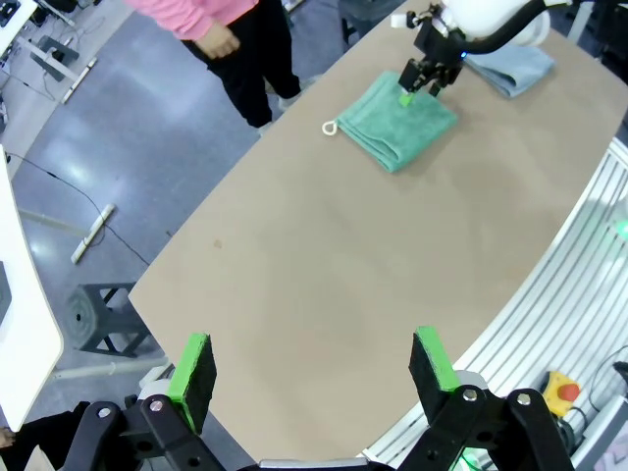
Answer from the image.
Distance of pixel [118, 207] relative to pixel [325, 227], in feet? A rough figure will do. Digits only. 6
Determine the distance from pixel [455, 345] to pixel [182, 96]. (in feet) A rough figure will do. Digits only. 7
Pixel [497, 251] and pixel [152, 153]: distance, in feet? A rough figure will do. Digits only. 7
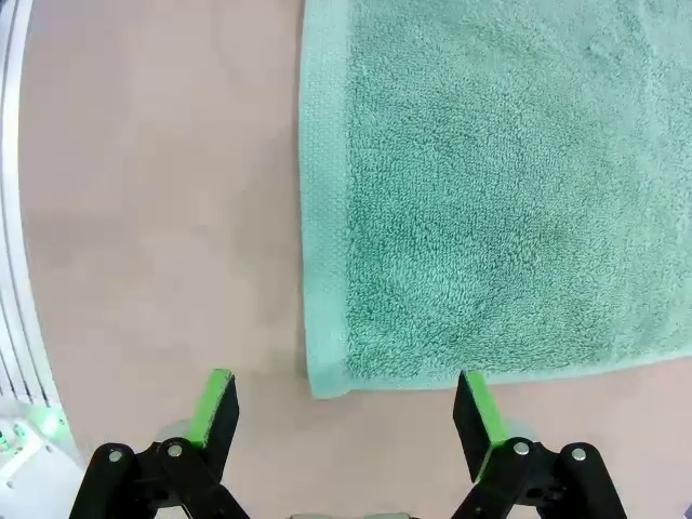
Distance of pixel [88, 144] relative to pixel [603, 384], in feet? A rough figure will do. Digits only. 1
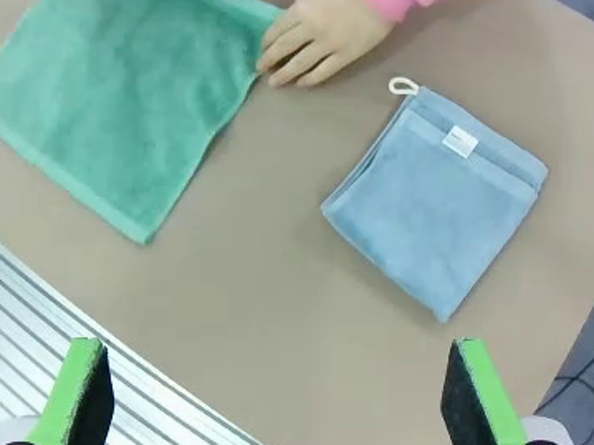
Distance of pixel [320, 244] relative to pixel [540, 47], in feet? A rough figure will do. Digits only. 1
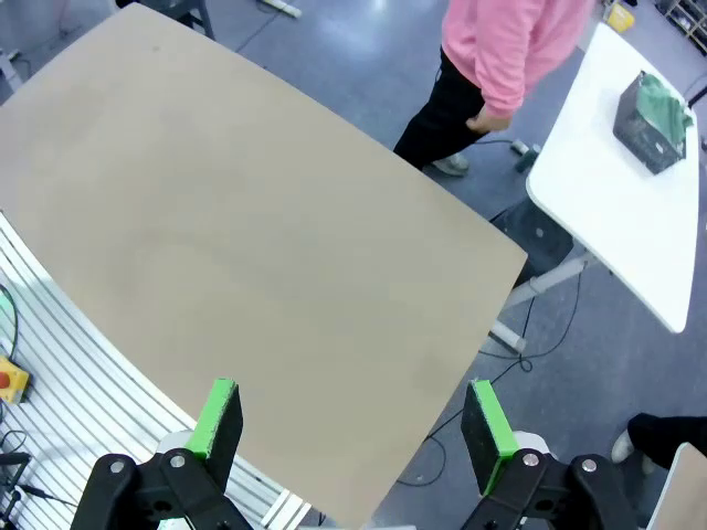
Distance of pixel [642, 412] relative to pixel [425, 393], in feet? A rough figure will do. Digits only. 6
